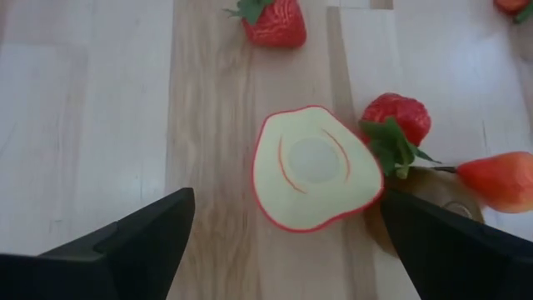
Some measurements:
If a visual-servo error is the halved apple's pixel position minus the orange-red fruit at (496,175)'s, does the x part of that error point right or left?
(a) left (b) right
(a)
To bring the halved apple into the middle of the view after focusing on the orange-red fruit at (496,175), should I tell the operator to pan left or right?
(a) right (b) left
(b)
